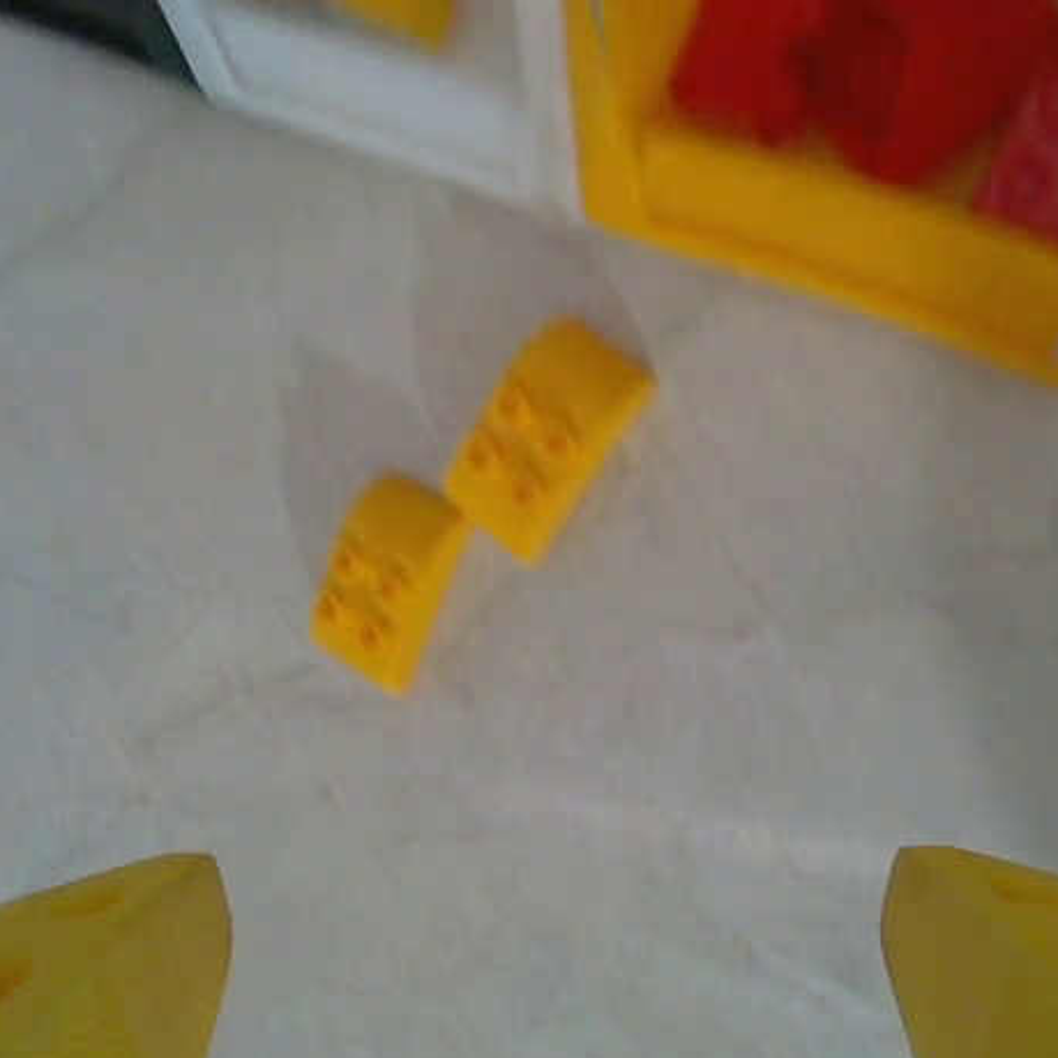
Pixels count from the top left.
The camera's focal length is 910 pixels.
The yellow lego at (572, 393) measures 34 mm across.
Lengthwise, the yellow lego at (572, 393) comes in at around 59 mm.
